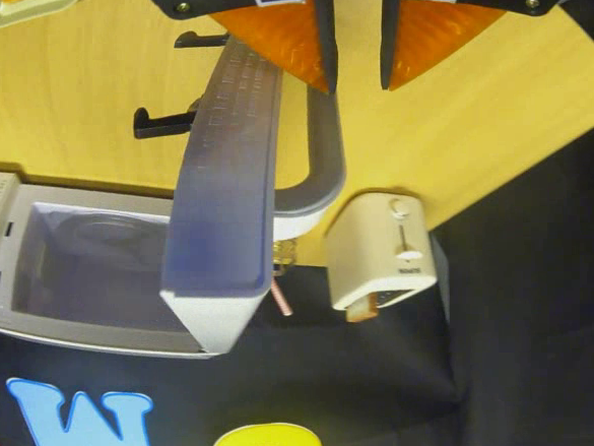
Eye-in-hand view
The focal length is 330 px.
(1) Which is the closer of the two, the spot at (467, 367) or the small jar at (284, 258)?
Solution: the small jar at (284, 258)
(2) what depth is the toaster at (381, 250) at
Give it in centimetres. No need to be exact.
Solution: 45 cm
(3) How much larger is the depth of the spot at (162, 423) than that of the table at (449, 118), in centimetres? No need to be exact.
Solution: 19 cm
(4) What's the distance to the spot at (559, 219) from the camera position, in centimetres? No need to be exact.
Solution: 61 cm
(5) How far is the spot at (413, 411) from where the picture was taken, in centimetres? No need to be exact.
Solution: 74 cm
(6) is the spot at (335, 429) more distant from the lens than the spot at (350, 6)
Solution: yes
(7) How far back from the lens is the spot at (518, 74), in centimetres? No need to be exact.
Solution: 27 cm
